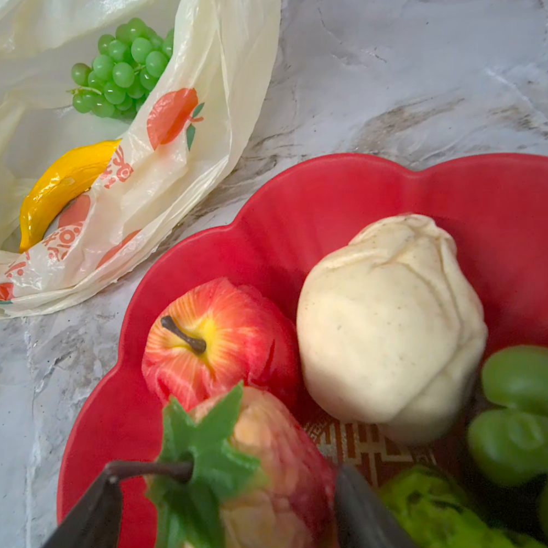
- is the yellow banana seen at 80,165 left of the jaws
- yes
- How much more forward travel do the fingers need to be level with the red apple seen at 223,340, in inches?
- 2.1 in
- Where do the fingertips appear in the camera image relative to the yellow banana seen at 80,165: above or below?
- below
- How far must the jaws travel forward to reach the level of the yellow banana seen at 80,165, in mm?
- 272 mm
